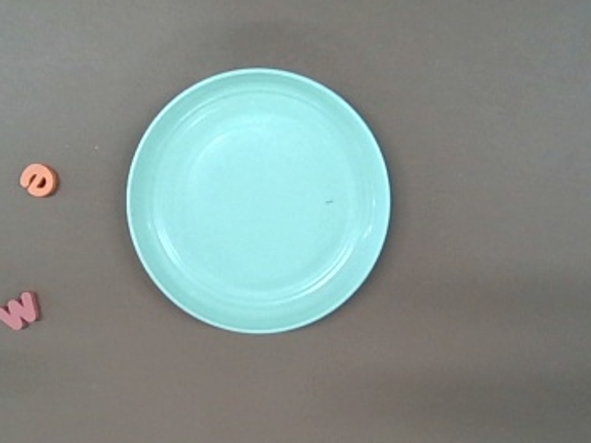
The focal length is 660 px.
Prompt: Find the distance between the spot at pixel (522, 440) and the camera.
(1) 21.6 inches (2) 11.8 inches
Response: 1

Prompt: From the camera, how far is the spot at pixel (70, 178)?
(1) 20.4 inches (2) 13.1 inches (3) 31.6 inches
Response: 1

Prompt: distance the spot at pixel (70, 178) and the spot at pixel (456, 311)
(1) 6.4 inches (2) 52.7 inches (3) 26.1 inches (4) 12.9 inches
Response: 4

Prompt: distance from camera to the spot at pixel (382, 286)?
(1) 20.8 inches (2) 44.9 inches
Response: 1

